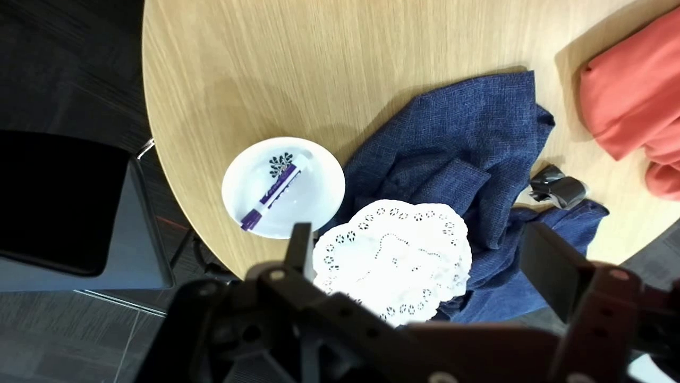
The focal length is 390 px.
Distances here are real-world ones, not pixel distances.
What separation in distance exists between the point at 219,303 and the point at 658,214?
0.848 m

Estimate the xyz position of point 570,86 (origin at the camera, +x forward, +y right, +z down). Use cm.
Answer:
(52.6, 30.7, -14.3)

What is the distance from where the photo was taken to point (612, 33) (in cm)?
49.2

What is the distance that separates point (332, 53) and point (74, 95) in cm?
102.1

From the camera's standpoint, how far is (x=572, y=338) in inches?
3.22

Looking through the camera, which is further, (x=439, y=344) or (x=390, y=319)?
(x=390, y=319)

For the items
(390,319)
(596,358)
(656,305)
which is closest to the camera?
(596,358)

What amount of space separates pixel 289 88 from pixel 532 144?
0.338 metres

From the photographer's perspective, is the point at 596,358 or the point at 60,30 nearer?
the point at 596,358

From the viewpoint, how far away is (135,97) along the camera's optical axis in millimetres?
1162

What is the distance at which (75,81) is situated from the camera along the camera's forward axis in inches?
43.42

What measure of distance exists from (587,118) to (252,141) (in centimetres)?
45.6

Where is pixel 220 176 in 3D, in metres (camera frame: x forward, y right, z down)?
(0.511, -0.161, -0.022)

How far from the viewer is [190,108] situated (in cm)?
46.1

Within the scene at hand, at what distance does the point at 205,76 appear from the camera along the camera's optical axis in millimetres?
443

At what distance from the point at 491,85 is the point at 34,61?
1.185 meters

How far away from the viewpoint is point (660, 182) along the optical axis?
0.629 metres

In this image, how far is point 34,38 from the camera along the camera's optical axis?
3.367 feet

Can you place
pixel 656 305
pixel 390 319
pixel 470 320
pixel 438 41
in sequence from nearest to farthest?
1. pixel 656 305
2. pixel 438 41
3. pixel 390 319
4. pixel 470 320

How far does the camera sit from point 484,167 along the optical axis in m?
0.552

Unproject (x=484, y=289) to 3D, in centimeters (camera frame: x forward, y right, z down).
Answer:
(67.6, 24.4, 16.7)

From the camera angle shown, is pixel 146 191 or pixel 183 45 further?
pixel 146 191

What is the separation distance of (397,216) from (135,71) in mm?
982
